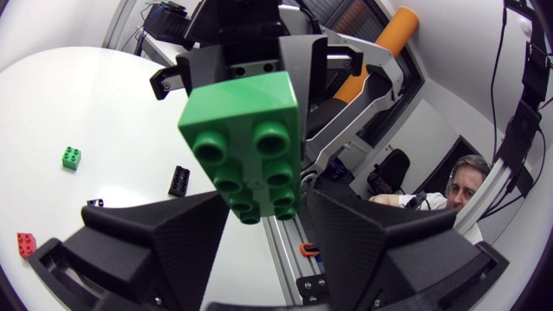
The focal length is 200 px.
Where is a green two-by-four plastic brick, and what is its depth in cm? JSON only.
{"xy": [238, 117], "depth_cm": 4.7}
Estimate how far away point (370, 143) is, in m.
3.48
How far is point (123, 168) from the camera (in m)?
0.29
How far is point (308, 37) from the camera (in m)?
0.10
